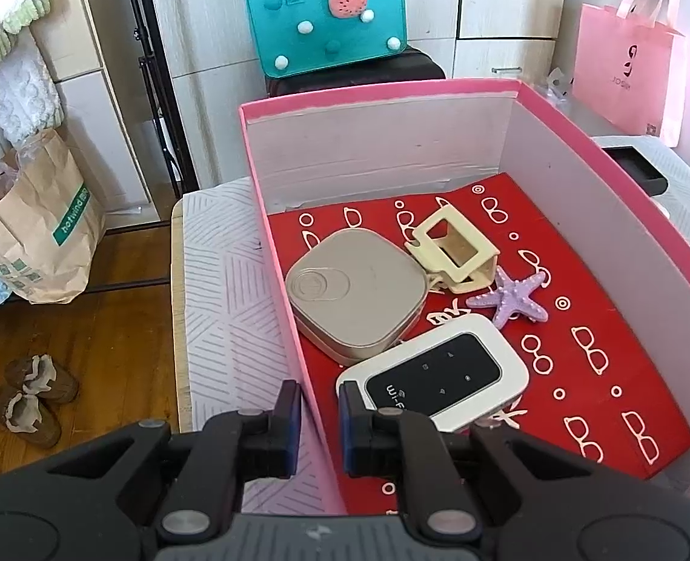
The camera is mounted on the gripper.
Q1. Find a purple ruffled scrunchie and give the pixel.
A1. purple ruffled scrunchie not found

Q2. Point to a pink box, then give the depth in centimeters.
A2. (686, 255), 18.6 centimetres

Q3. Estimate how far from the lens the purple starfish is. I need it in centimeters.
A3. 26.0 centimetres

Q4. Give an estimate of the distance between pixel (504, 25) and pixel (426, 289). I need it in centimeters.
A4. 109.2 centimetres

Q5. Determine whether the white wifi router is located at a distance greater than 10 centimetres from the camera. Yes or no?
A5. yes

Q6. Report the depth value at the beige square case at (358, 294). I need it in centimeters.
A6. 25.4 centimetres

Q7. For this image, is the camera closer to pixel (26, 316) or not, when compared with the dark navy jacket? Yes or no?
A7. not in view

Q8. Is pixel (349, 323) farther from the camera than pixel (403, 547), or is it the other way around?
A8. pixel (349, 323)

